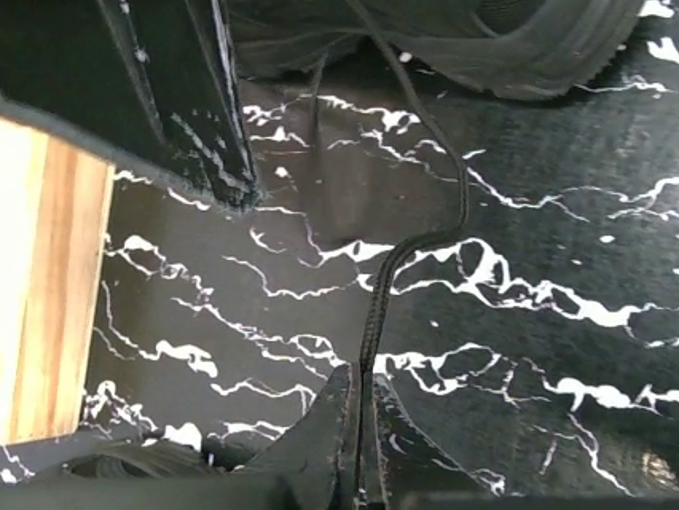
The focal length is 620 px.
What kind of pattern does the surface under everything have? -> Black marble with white veins
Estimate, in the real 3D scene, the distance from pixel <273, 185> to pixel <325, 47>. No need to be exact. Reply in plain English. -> Best guess: 8cm.
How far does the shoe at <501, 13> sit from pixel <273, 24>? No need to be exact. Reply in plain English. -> ~11cm
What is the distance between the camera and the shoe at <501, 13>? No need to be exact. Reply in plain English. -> Roughly 22cm from the viewpoint.
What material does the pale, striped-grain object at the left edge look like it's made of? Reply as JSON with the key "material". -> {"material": "wood"}
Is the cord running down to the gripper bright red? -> No, the cord is black.
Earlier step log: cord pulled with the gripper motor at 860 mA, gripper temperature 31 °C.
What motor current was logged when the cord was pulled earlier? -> The logged motor current was 860 mA.
